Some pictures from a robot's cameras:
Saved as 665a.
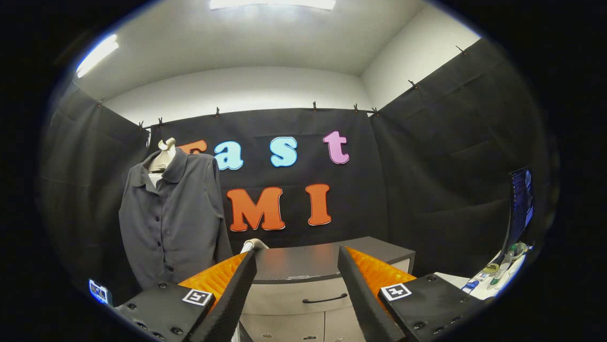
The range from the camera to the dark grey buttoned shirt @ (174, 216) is 16.8 inches.
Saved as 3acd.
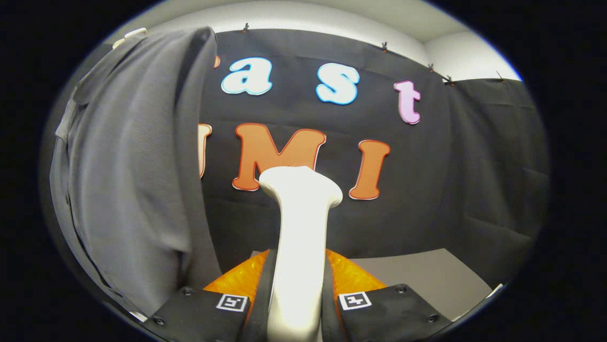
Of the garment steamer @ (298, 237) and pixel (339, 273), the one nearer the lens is pixel (339, 273).
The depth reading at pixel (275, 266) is 4.1 inches.
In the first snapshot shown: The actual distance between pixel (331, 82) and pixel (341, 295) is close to 106.5 inches.
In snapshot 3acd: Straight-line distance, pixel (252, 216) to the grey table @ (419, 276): 29.8 inches.
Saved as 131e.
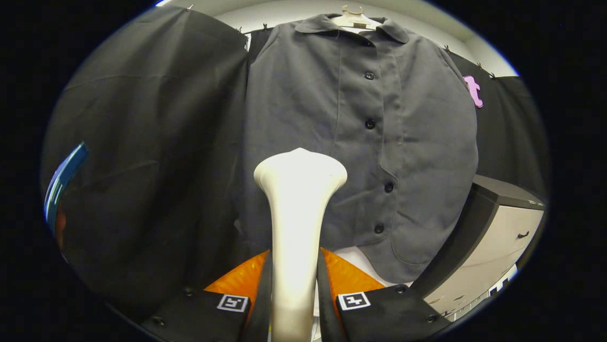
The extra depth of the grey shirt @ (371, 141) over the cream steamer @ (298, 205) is 4.8 inches.
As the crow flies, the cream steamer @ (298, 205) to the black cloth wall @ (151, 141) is 25.9 inches.
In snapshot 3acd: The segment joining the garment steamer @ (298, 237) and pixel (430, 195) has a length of 44.4 inches.
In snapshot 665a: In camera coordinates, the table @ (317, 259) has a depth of 19.7 inches.
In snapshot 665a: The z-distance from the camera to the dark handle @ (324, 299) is 14.2 inches.
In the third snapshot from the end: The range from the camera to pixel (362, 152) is 56.7 inches.
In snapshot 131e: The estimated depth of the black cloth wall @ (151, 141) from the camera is 18.0 inches.
